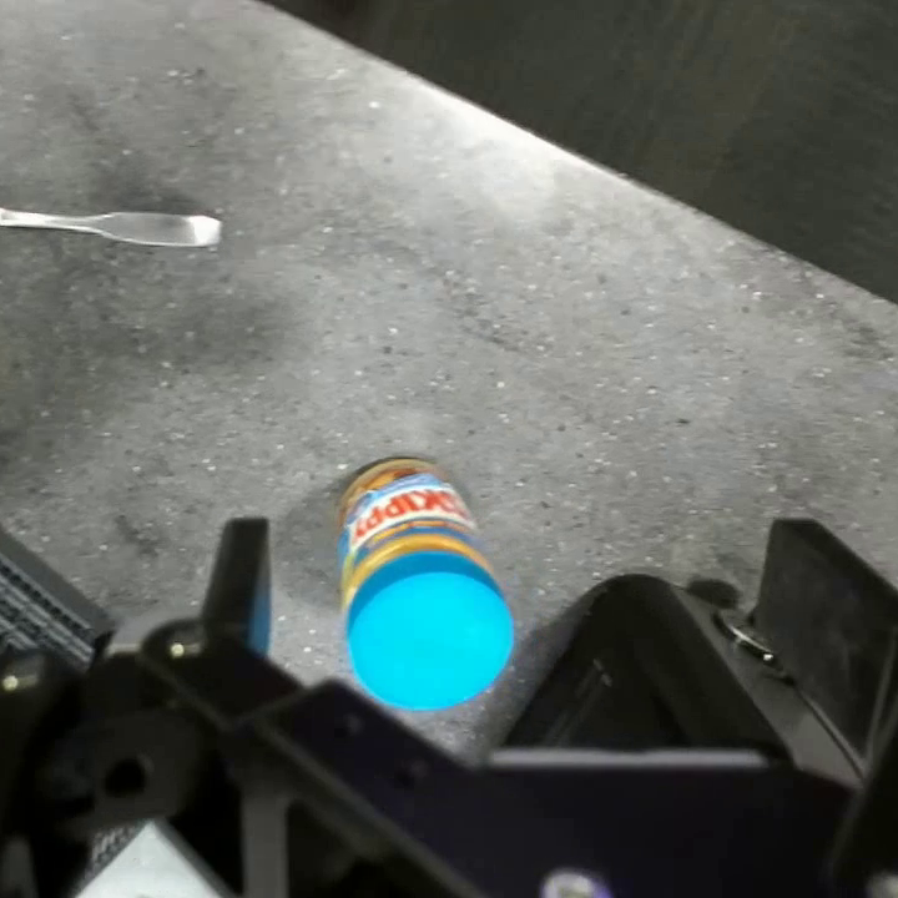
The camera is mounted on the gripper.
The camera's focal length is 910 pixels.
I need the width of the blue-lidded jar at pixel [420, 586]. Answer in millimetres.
Maybe 67 mm.

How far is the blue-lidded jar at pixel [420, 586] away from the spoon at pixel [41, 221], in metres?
It comes to 0.259 m.

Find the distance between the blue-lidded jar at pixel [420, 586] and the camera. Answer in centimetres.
The depth is 38.9 cm.

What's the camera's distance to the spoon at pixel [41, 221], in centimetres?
Looks like 45.4 cm.

